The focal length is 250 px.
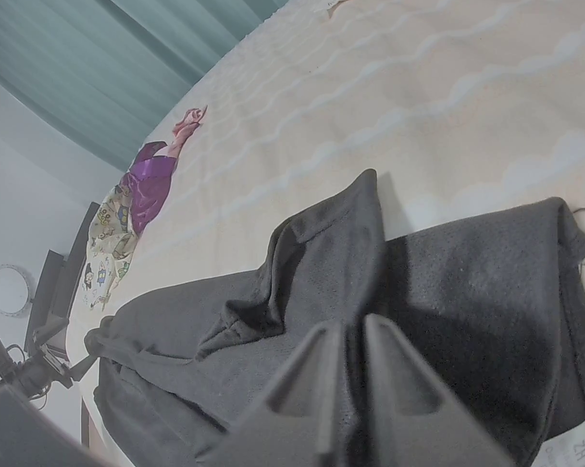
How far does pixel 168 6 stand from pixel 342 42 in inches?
61.11

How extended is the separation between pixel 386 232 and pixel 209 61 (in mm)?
1752

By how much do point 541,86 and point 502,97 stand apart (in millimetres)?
26

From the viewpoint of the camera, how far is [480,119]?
0.346ft

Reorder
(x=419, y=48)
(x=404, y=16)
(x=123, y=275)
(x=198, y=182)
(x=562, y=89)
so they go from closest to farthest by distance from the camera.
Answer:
(x=562, y=89) < (x=419, y=48) < (x=404, y=16) < (x=198, y=182) < (x=123, y=275)

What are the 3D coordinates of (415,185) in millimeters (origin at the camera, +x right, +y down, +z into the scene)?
(67, -25, 124)

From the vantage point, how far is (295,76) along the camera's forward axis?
0.29 metres

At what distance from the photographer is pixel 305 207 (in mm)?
180

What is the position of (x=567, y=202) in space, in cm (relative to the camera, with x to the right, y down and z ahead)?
(11.5, -0.8, 6.5)

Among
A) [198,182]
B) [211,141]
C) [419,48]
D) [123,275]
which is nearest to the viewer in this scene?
[419,48]

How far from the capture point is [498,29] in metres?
0.11

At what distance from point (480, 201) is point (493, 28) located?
0.527 ft

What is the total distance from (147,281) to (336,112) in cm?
36.4

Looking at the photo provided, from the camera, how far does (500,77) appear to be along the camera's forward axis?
3.98 inches

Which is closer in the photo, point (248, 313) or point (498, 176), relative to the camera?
point (498, 176)

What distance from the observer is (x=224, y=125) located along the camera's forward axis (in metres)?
0.40

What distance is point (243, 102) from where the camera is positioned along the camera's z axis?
0.39 metres

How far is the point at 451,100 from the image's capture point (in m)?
0.12

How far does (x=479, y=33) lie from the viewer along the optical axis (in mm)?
120

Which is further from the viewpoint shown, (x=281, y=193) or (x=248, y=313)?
(x=281, y=193)

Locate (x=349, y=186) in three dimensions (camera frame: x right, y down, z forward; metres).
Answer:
(0.033, -0.026, 0.139)

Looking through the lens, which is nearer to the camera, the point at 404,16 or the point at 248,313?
the point at 248,313

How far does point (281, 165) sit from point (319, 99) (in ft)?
0.26
